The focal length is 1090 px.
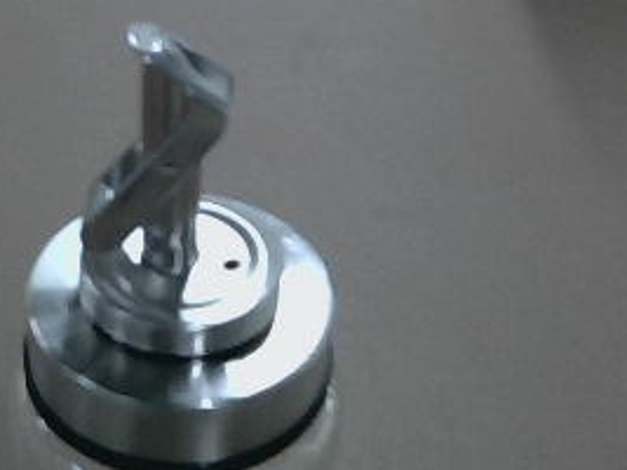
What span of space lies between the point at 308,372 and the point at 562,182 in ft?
1.077

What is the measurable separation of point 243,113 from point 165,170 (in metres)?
0.338

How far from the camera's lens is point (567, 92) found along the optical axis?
0.529 metres

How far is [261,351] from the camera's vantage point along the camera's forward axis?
167mm

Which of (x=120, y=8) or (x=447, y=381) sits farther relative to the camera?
(x=120, y=8)

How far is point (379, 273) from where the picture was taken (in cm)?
42.2

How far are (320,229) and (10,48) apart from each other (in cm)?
18.2

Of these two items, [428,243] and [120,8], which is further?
[120,8]

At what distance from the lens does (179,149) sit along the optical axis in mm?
150

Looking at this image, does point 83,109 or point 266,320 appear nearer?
point 266,320

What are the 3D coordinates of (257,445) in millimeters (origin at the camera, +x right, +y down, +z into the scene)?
(-9, 33, 170)

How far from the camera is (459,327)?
407mm

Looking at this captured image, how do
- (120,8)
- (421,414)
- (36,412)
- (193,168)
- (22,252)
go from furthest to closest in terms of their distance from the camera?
1. (120,8)
2. (22,252)
3. (421,414)
4. (36,412)
5. (193,168)

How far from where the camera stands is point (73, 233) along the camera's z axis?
0.585ft

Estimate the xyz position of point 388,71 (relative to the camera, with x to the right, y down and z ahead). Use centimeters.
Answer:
(3.5, -7.8, 52.5)

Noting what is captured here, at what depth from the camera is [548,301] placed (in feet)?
1.389

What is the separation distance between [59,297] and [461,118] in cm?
35.7

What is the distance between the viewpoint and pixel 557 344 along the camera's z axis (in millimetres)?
407

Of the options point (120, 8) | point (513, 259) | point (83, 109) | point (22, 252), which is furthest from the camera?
point (120, 8)

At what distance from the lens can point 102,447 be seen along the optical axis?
16.7cm

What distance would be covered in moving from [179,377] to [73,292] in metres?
0.023

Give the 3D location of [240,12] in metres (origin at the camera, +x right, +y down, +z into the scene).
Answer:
(-0.037, -0.112, 0.549)

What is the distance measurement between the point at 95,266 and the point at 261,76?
35.5 cm
